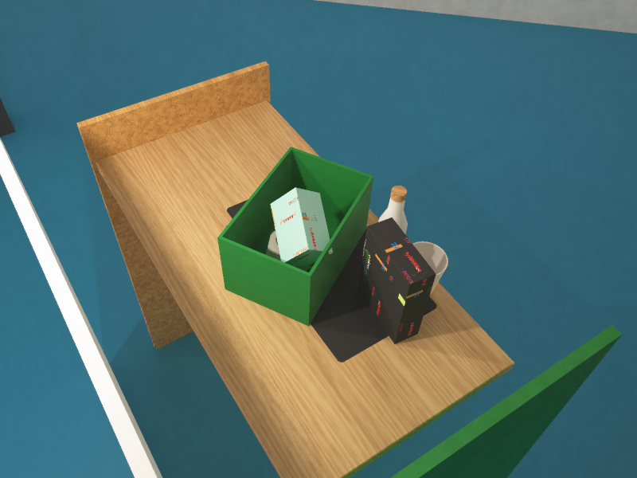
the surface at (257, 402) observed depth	111.0 cm.
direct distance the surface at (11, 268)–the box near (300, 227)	180.4 cm.
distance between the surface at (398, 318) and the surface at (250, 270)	30.2 cm.
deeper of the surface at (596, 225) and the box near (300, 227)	The surface at (596, 225).
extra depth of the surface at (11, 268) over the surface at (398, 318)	130.9 cm.
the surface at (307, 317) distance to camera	119.7 cm.
